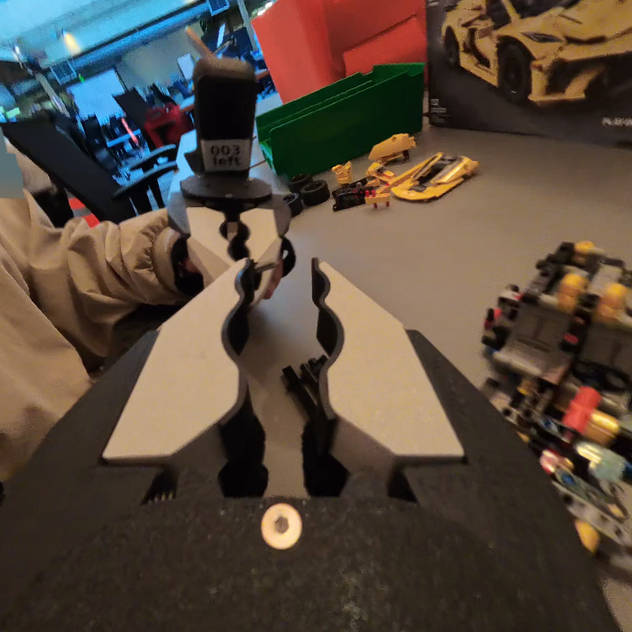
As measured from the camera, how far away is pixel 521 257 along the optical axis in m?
0.30

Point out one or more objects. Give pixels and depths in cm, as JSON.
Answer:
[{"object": "orange bag", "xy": [345, 15], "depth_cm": 63.0}, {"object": "car-kit box", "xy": [554, 24], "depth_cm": 37.4}, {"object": "green bin", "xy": [345, 117], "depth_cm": 54.8}]

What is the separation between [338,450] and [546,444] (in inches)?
5.50

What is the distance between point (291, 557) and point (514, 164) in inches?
19.47

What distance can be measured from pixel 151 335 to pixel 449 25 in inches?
24.66

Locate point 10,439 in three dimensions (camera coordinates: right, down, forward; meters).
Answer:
(-0.246, 0.099, 0.250)

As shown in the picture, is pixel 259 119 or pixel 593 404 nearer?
pixel 593 404

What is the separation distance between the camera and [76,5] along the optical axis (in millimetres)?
4188

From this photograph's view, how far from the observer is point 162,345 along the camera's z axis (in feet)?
0.28

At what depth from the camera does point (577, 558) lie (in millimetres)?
55

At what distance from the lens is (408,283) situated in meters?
0.31

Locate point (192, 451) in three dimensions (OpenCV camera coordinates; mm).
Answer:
(-25, 26, 64)

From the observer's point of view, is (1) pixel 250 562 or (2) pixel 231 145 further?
(2) pixel 231 145

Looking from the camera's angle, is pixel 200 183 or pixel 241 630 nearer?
pixel 241 630

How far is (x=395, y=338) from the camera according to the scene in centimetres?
9.4

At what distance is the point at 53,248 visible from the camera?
1.209ft

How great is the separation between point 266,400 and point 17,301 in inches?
10.33

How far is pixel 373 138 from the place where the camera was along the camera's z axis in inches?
23.21
